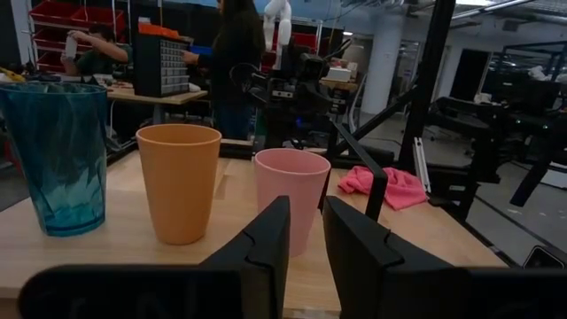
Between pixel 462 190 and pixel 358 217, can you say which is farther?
pixel 462 190

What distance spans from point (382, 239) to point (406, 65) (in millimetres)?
5631

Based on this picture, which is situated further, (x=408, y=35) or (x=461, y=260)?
(x=408, y=35)

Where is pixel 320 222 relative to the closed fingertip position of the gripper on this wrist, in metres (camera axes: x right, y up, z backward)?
(0.039, -0.067, -0.299)

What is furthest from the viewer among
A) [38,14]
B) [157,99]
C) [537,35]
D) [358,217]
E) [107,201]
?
[537,35]

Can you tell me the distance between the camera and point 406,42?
491.7 cm

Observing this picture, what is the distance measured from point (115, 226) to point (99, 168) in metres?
0.070

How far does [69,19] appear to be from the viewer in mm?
3605

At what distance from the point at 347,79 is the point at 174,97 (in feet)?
4.807

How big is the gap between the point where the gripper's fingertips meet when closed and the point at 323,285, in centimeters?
20.7

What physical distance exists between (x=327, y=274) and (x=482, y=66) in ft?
18.977

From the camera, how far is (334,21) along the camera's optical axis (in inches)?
185.77

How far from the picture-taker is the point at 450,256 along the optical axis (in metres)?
0.436

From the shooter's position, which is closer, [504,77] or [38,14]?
[38,14]

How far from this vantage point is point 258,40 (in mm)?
1779

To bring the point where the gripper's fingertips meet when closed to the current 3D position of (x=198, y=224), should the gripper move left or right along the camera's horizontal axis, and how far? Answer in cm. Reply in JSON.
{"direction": "left", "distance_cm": 10.8}

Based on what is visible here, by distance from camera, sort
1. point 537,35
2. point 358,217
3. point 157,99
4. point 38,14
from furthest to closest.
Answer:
point 537,35, point 38,14, point 157,99, point 358,217

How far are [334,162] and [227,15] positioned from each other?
1453 mm

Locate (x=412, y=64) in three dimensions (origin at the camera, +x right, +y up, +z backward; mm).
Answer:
(2211, 1713, -4977)

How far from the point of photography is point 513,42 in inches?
179.03

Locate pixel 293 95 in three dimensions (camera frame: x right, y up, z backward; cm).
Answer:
(1.6, 13.4, -57.1)

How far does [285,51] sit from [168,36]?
152.5cm

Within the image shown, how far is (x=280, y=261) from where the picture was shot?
0.229ft

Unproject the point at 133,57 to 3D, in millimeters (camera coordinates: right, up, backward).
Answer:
(-952, 658, -1778)

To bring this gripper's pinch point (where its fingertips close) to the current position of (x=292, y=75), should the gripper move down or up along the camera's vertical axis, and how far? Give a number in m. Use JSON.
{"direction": "up", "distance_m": 0.210}

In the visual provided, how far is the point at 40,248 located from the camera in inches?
11.12

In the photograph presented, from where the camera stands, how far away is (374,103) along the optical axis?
514.3 cm
